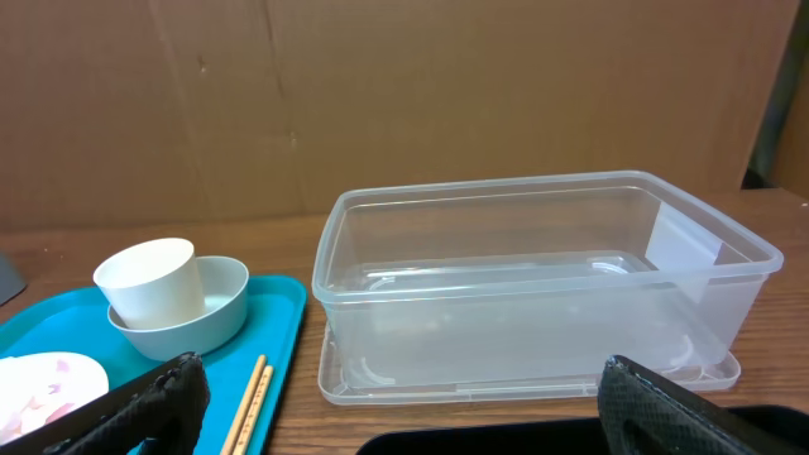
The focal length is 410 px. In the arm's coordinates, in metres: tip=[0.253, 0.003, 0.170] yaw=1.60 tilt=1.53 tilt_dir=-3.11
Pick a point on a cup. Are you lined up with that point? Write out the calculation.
Cup: at (153, 297)
Spot straight below the gripper: below the picture
Gap right in the picture ≈ -0.211 m
Gap up in the picture ≈ 0.198 m
Picture right, in the arm's axes = (cos(yaw), sin(yaw)) = (cos(1.60), sin(1.60)) = (-0.029, 1.000)
Picture up, in the arm's axes = (-sin(yaw), cos(yaw)) = (-1.000, -0.029)
Move = gap right · picture right + gap up · picture up = -0.211 · (-0.029, 1.000) + 0.198 · (-1.000, -0.029) = (-0.192, -0.217) m
Target = tip + move = (0.253, 0.003) + (-0.192, -0.217) = (0.061, -0.214) m
Distance to move = √((-0.192)² + (-0.217)²) = 0.290 m
Lined up (within 0.02 m)? 0.290 ≥ 0.02, so no
